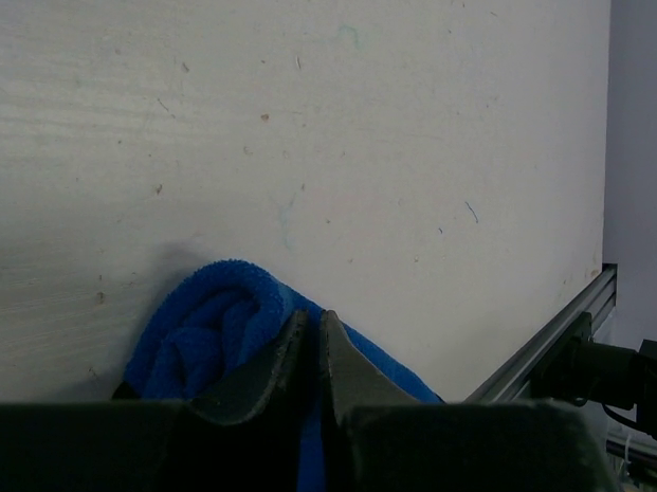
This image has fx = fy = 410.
How far away from the viewer does the spot at pixel (482, 113) sit? A rough figure will do.
Answer: 29 cm
Is the spot at pixel (189, 292) or the spot at pixel (25, 287) the nearer one?
Answer: The spot at pixel (25, 287)
what depth is the spot at pixel (331, 308) at
A rough figure will do.
Answer: 19 cm
Depth estimate for the spot at pixel (36, 50), please. A rough figure will do.
Answer: 10 cm
Distance of the spot at pixel (78, 253) from the lens? A rough figure will do.
Answer: 11 cm
